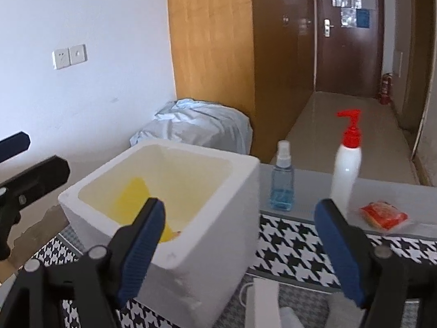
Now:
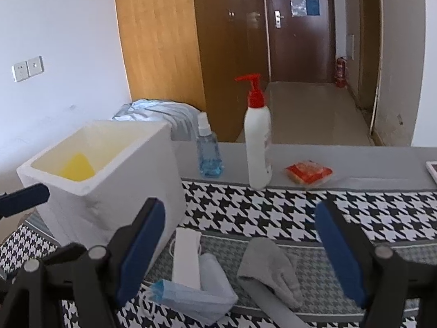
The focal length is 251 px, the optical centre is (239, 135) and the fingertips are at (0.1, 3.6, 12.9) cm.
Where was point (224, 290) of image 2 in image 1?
out of view
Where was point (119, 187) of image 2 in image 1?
[208, 251]
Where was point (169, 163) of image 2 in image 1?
[252, 206]
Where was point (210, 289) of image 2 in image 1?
out of view
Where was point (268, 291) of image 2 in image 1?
out of view
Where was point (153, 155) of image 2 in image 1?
[243, 200]
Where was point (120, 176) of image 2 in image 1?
[211, 235]
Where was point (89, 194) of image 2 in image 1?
[178, 267]
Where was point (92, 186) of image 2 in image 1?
[179, 255]
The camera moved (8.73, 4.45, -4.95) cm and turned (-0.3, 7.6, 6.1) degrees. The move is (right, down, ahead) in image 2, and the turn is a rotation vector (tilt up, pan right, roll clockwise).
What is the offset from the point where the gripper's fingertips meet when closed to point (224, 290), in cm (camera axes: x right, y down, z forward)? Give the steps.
Same point in image 1: out of view, so can't triangulate
Depth: about 24.1 cm
Right of the camera: about -1.7 cm
Down from the camera: about 17.2 cm
Offset = (right, down, depth) - fingertips = (-1.7, 17.2, 24.1) - (0.1, 3.6, 12.9) = (-1.8, 13.6, 11.2) cm
Between the fingers? no
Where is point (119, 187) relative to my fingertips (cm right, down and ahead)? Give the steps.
Same point in image 1: (208, 251)
Lens distortion: too large to triangulate
Depth: about 24.4 cm
Right of the camera: about -12.9 cm
Down from the camera: about 5.6 cm
Offset = (right, down, depth) - fingertips = (-12.9, 5.6, 24.4) - (0.1, 3.6, 12.9) = (-13.0, 2.0, 11.5) cm
Between the fingers? no
